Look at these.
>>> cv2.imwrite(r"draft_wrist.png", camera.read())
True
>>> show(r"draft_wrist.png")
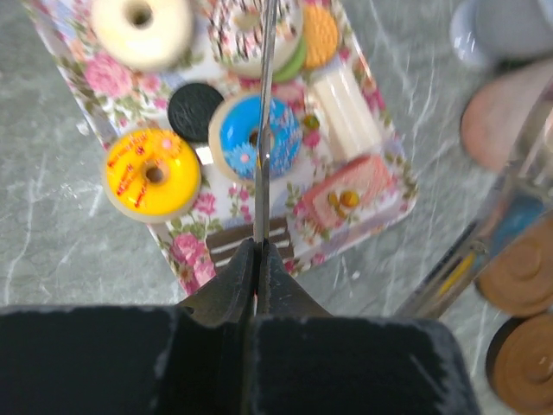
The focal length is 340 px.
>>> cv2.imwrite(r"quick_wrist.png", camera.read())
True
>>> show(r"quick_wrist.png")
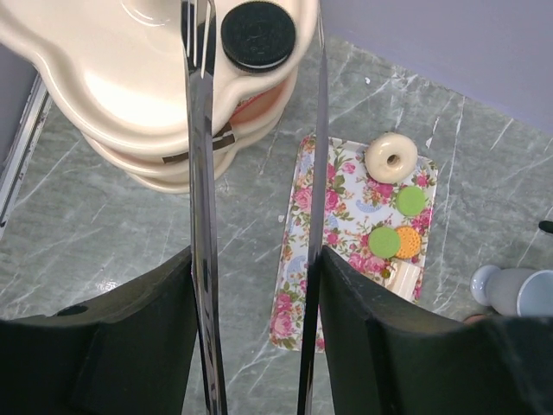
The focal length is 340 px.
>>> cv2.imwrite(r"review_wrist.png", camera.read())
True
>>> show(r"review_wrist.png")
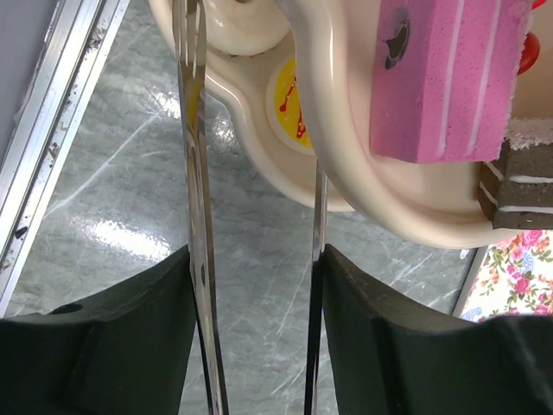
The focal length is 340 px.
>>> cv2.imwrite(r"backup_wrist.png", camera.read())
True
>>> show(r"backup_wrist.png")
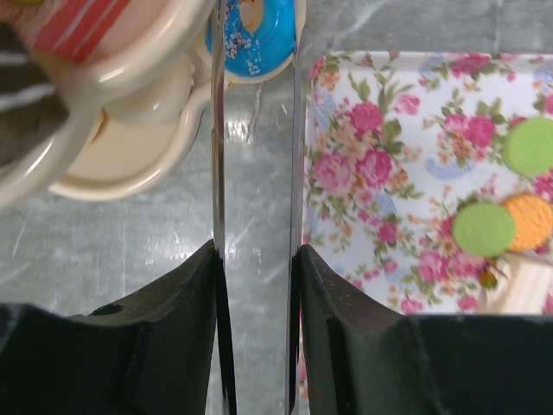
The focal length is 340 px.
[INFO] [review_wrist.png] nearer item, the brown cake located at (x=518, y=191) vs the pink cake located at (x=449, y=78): The pink cake
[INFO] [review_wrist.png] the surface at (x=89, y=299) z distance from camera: 85 millimetres
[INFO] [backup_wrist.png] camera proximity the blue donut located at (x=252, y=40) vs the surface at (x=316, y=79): The blue donut located at (x=252, y=40)
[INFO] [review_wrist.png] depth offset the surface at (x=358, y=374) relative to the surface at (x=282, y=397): -216 millimetres
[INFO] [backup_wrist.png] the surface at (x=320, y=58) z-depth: 256 millimetres
